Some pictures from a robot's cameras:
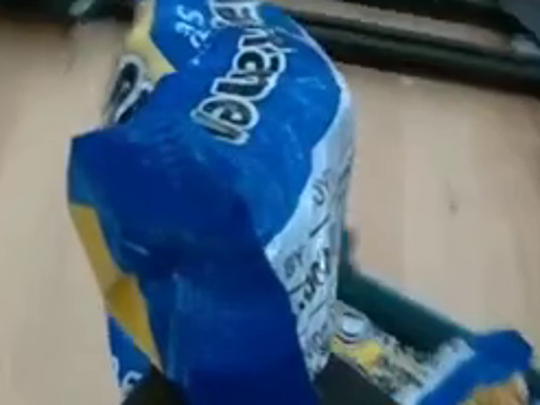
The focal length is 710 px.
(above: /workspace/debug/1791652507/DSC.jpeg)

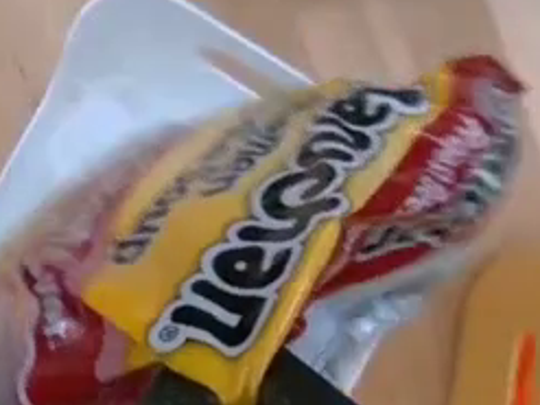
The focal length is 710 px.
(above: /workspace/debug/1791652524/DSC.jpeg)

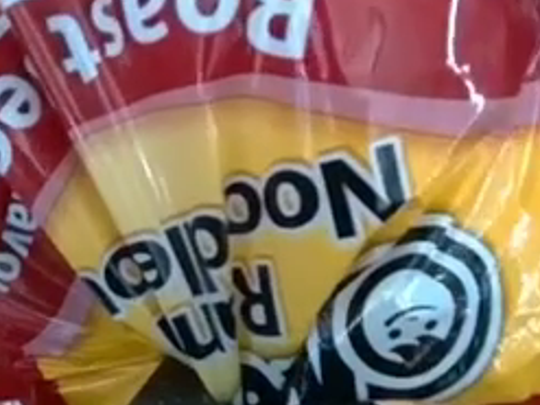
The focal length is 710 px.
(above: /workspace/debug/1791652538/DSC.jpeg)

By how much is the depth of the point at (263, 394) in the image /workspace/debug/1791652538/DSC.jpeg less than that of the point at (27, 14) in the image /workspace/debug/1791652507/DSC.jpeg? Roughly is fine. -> 38 cm.
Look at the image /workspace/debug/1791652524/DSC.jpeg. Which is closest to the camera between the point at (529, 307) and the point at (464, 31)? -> The point at (529, 307).
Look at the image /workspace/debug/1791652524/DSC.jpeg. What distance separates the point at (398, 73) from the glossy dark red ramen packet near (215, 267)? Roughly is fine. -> 27 cm.
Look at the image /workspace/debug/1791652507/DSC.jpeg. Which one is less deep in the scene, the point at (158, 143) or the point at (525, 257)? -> The point at (158, 143).
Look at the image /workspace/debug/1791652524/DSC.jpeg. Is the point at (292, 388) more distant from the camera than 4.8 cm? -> Yes.
